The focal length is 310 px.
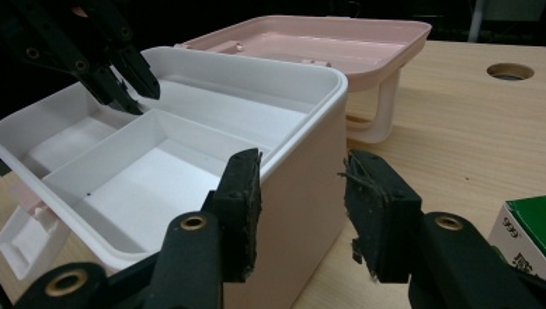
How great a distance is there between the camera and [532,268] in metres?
0.14

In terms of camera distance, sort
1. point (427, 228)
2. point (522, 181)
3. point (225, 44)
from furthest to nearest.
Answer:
point (225, 44), point (522, 181), point (427, 228)

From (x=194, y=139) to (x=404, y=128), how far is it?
24.2 cm

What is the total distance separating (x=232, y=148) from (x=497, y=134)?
11.04 inches

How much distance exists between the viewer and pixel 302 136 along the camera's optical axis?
0.15 metres

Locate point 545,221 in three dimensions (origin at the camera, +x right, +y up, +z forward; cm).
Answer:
(13.2, -3.2, 14.5)

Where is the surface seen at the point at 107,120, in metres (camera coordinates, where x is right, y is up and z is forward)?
(-0.136, 0.028, 0.252)

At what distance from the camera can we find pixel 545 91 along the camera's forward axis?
1.113 ft

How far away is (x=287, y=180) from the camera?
0.482 ft

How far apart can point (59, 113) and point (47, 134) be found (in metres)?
0.02

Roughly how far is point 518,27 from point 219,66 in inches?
77.10

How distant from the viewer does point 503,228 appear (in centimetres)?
16.1

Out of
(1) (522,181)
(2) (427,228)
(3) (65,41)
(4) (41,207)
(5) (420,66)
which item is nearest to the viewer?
(2) (427,228)

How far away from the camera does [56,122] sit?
24.8 centimetres

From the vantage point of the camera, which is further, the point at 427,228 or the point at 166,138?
the point at 166,138

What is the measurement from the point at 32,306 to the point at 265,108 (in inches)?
7.18

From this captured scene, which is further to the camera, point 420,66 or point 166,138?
point 420,66

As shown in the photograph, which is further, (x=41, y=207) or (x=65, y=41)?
(x=65, y=41)

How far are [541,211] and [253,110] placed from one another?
0.575 feet

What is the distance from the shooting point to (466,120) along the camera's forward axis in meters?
0.33

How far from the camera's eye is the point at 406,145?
1.035ft

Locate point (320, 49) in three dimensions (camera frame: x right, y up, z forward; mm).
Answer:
(53, 115, 335)

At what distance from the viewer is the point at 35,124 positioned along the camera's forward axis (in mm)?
238
